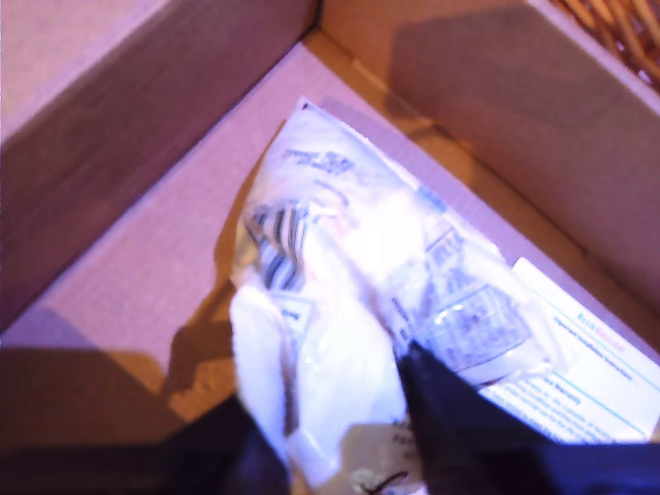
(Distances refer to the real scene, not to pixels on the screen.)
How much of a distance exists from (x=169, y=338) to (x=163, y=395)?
0.056 feet

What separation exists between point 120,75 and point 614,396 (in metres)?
0.185

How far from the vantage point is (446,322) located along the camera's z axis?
11.7 centimetres

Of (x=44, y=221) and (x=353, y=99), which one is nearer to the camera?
(x=44, y=221)

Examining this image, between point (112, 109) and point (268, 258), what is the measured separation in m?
0.051

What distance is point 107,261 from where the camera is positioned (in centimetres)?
14.9

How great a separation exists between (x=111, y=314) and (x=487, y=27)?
5.61 inches

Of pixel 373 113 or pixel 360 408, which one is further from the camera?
pixel 373 113

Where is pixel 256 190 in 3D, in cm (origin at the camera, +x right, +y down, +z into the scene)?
(-2.2, -1.7, 12.6)

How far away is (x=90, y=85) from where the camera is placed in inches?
3.89

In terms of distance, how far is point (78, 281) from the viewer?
0.146 metres

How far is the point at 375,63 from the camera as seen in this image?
0.571 ft

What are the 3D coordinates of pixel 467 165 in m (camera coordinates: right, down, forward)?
(0.050, -0.033, 0.178)

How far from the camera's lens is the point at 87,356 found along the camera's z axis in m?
0.143

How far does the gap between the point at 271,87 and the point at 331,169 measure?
6.2cm

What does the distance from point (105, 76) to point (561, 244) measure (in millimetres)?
160

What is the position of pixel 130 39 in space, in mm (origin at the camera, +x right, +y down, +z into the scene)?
(-44, -45, 99)

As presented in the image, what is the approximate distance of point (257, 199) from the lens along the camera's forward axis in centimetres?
12.1

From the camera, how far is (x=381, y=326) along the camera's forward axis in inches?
4.07

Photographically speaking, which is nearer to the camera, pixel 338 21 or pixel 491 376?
pixel 491 376

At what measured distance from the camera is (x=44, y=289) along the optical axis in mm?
144
